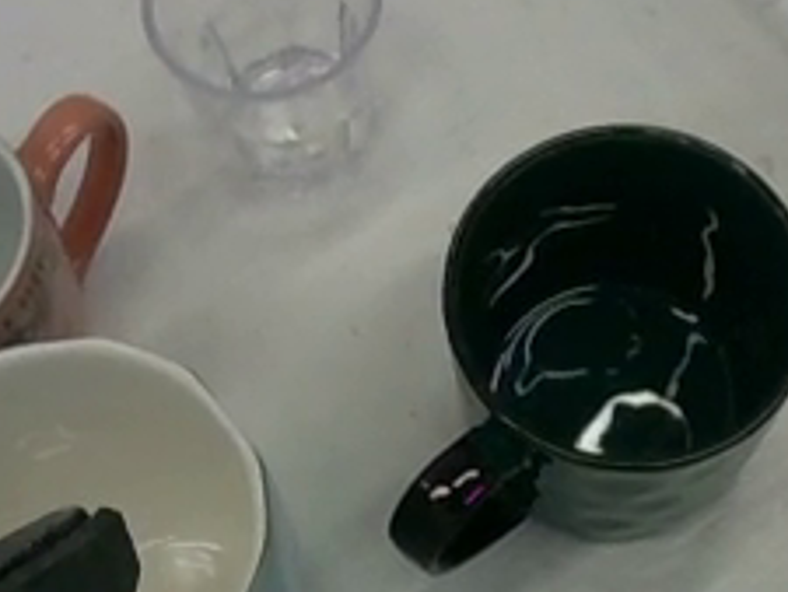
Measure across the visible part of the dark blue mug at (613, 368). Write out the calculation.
Actual span: about 10.9 cm
Edge pixels: (578, 535), (665, 131)
Apparent span = sqrt((665 - 578)^2 + (535 - 131)^2) = 413 px
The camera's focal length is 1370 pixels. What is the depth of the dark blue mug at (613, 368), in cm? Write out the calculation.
Distance from the camera = focal length * actual span / apparent span = 1370 * 10.9 / 413 = 36.2 cm
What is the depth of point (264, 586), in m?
0.274
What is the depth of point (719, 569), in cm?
38.6
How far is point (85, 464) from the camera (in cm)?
29.0
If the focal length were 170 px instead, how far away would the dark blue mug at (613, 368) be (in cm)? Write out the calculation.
Distance from the camera = focal length * actual span / apparent span = 170 * 10.9 / 413 = 4.5 cm
